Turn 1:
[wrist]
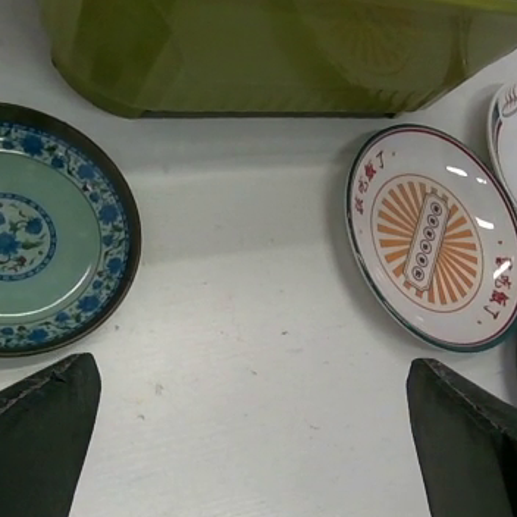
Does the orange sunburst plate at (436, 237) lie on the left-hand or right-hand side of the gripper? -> right
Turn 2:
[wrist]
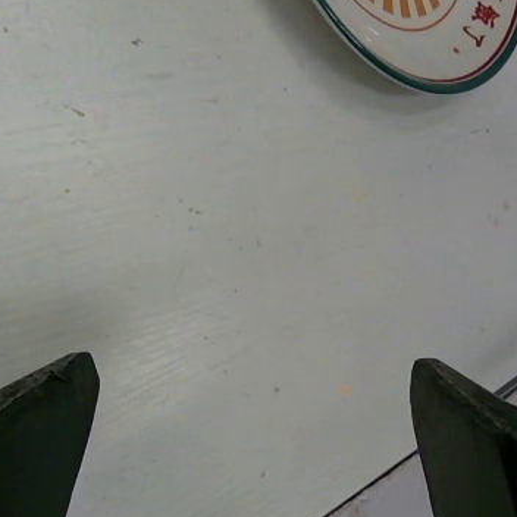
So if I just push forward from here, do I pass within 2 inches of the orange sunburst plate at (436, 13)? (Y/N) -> N
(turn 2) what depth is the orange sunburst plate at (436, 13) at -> 12.2 inches
